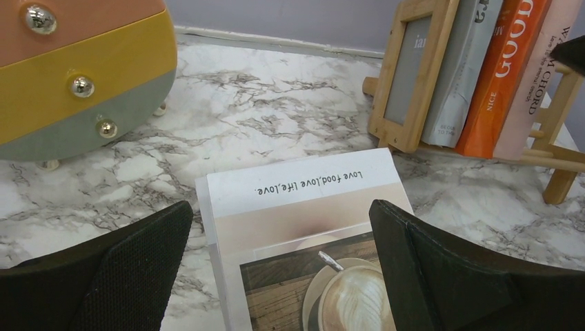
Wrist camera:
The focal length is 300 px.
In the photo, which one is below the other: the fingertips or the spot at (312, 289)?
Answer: The spot at (312, 289)
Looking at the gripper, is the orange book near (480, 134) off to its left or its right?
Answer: Right
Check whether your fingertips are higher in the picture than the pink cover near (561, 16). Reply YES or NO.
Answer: NO
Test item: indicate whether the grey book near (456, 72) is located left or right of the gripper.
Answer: Right
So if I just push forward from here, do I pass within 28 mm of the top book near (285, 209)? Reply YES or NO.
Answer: NO
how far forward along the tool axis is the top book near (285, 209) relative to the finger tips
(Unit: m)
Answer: 0.036 m
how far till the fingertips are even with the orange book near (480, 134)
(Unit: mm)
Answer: 168 mm
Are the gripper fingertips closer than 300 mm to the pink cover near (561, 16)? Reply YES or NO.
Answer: NO
